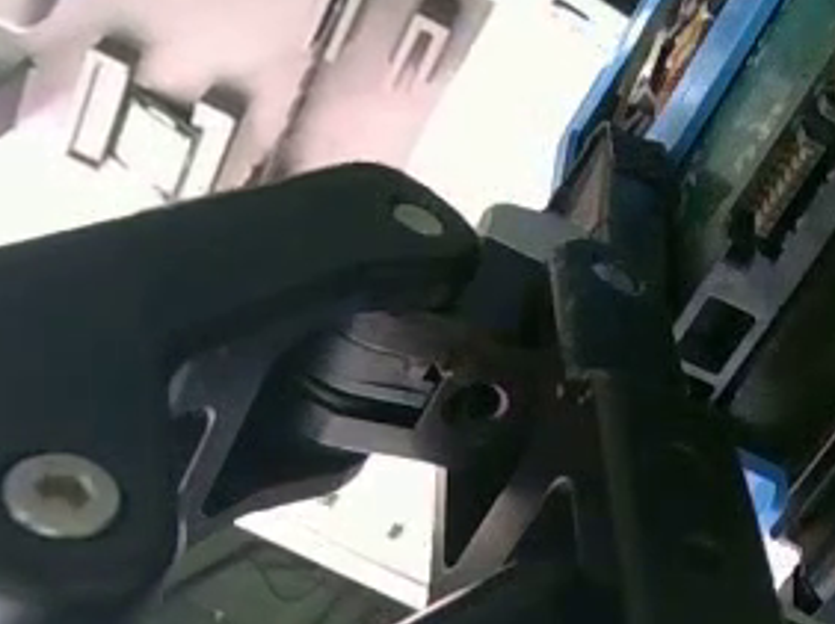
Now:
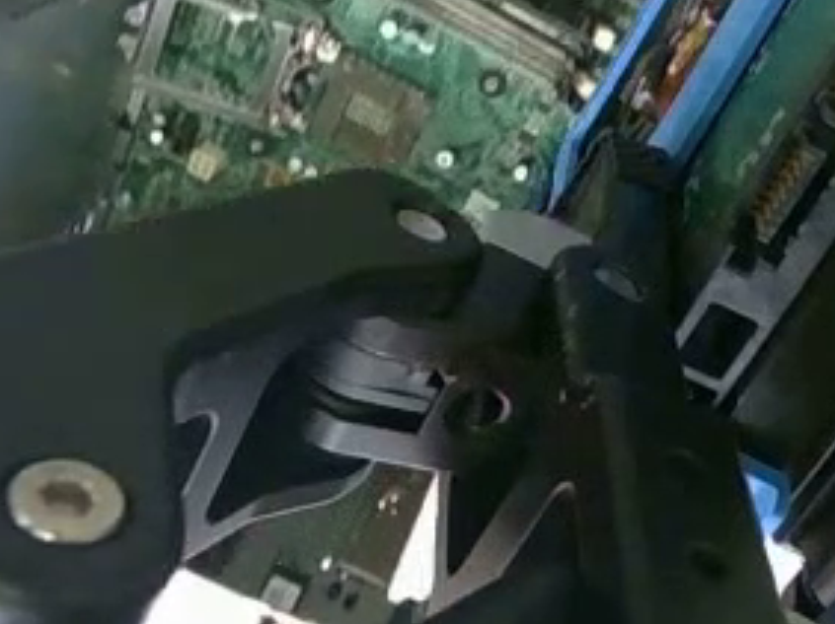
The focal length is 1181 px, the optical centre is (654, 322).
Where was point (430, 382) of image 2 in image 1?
moved
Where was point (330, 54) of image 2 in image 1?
out of view
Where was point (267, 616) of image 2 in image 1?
hidden
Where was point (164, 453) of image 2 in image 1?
on the gripper
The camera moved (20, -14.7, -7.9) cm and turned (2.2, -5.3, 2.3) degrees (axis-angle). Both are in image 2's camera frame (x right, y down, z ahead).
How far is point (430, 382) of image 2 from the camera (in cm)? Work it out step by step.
Same point in image 1: it moved, so can't triangulate
Depth by eye ~ 11.5 cm
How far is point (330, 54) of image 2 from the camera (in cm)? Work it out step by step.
Same point in image 1: out of view, so can't triangulate
Depth by eye ~ 46.9 cm
